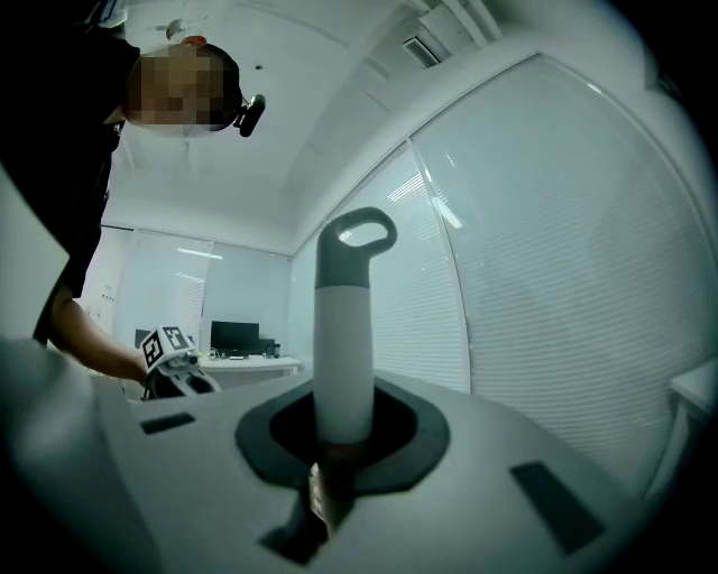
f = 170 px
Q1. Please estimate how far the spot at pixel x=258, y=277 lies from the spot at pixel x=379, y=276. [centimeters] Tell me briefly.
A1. Close to 183 centimeters.

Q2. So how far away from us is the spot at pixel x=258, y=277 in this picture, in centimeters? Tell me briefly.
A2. 210 centimeters.

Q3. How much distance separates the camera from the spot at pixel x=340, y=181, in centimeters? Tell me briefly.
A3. 157 centimeters or so.

